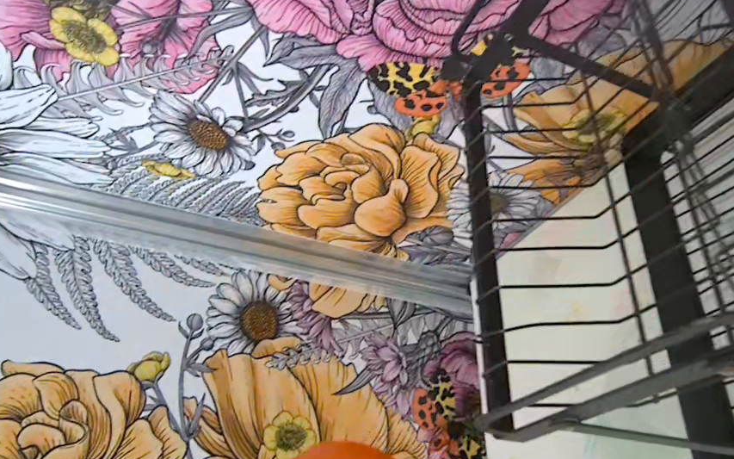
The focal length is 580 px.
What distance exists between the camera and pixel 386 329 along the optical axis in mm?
845

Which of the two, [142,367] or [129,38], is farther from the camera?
[142,367]

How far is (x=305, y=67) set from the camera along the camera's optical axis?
56.3 centimetres

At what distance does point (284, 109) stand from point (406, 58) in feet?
0.473

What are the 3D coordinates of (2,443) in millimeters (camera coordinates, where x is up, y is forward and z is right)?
(-203, 599, -373)

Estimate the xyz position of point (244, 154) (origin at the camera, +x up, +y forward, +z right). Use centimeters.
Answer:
(8.1, 67.2, -14.3)

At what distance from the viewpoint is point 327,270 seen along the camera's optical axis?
32.74 inches

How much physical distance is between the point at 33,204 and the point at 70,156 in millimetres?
83

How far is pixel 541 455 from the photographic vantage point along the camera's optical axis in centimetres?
65.6

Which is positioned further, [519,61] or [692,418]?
[519,61]

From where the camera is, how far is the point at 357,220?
2.573ft

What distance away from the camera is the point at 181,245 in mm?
764

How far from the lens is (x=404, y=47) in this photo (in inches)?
21.22

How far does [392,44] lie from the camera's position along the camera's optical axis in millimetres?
537

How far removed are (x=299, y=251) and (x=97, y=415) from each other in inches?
12.24

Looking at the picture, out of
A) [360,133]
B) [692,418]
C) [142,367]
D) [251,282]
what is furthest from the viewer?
[251,282]

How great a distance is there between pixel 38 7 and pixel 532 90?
0.468 metres

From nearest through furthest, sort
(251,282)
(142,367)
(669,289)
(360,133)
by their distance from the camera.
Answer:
1. (669,289)
2. (360,133)
3. (142,367)
4. (251,282)

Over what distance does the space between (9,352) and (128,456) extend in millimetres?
167

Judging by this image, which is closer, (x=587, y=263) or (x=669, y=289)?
(x=669, y=289)

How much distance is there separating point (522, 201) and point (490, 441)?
0.291 metres

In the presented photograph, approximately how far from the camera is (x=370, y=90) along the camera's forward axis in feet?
1.928

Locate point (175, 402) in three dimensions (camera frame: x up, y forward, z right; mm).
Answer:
(-189, 683, -224)
